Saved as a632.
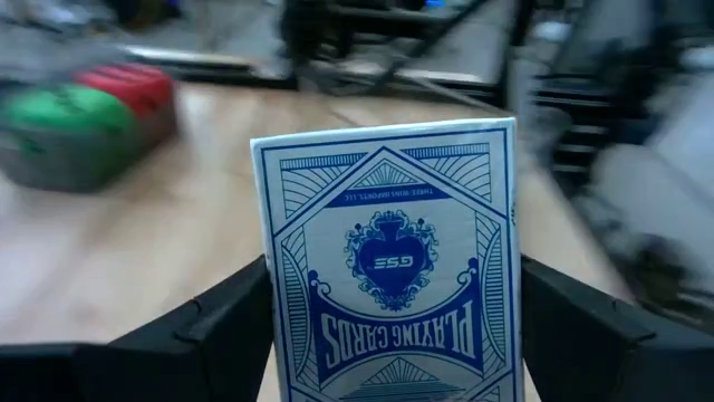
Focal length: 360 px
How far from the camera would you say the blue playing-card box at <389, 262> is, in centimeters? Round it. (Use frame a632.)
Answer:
About 9 cm from the camera.
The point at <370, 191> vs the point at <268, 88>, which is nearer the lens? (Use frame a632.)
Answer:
The point at <370, 191> is closest.
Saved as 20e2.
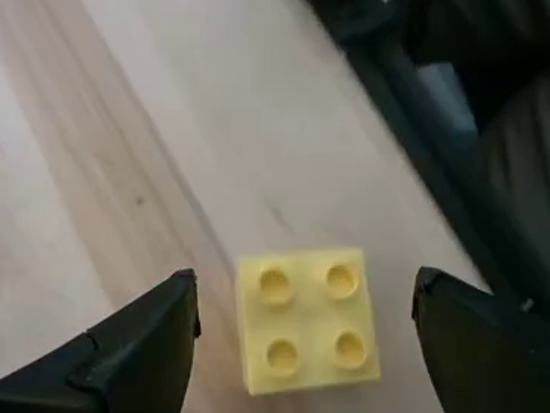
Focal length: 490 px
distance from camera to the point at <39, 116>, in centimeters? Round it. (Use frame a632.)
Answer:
I'd say 34 cm.
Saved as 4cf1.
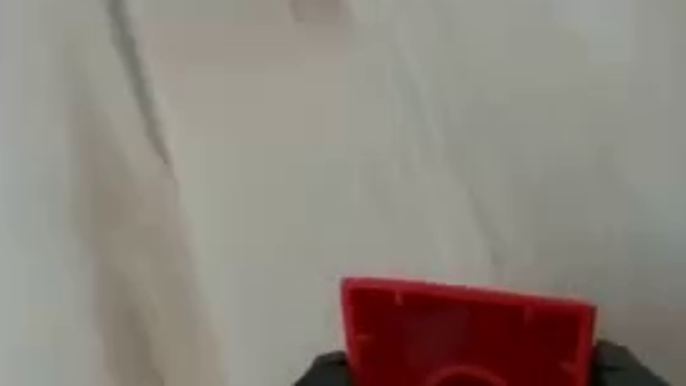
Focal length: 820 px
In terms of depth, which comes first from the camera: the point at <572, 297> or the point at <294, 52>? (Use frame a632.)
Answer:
Closer: the point at <572, 297>
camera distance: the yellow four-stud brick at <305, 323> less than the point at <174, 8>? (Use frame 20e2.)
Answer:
Yes
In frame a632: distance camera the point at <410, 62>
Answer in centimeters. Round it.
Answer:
The depth is 62 cm.
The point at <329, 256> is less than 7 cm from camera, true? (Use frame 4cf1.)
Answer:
No
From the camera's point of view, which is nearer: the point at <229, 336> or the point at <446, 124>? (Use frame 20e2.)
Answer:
The point at <229, 336>.
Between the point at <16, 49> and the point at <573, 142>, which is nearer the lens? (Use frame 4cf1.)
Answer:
The closer one is the point at <573, 142>.
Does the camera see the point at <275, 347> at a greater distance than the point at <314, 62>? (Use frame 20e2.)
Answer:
No
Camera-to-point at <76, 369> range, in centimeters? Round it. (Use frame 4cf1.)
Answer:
About 16 cm from the camera.
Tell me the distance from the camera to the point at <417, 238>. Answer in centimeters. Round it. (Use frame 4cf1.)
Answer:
Close to 14 cm.
